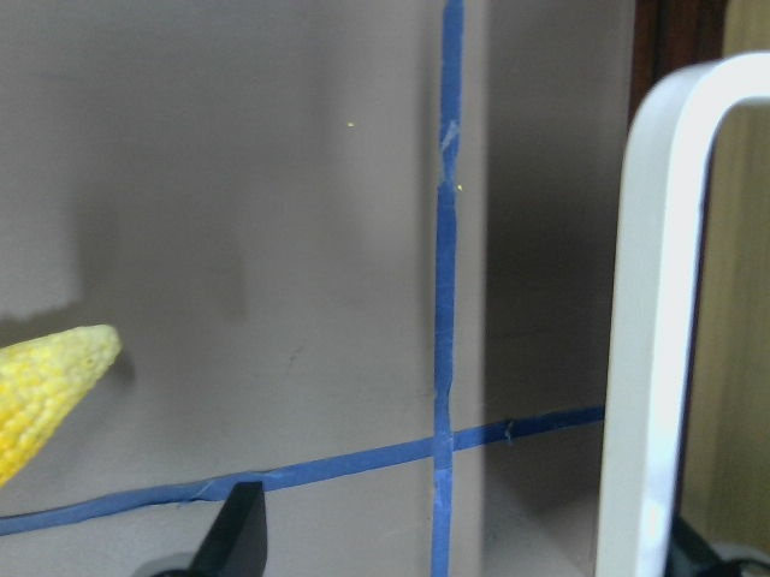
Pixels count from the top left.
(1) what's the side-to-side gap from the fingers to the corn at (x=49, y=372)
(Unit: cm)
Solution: Left 11.6 centimeters
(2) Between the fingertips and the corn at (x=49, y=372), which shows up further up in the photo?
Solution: The corn at (x=49, y=372)
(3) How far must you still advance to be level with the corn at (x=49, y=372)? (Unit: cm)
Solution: 1.3 centimeters
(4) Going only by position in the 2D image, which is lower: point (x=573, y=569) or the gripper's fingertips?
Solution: Point (x=573, y=569)
